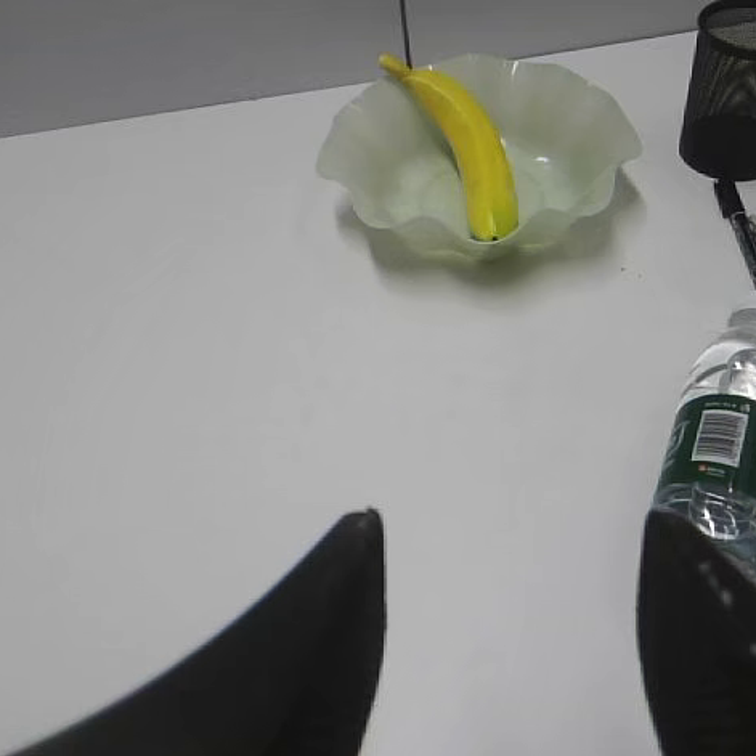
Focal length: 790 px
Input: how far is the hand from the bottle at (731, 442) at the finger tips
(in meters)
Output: From the end effector fingertips to the bottle at (731, 442) it is 0.260 meters.
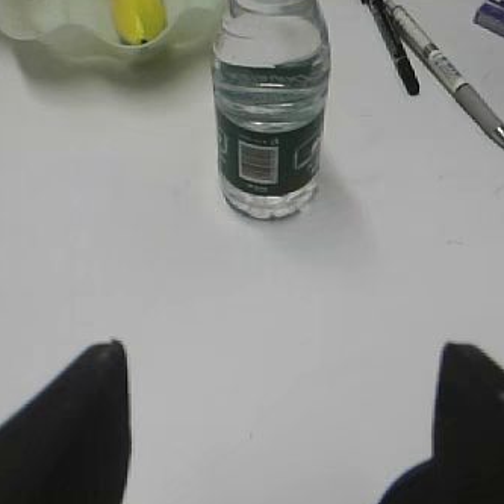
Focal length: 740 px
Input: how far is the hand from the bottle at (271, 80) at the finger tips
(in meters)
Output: From the end effector fingertips to the bottle at (271, 80) it is 0.241 meters.
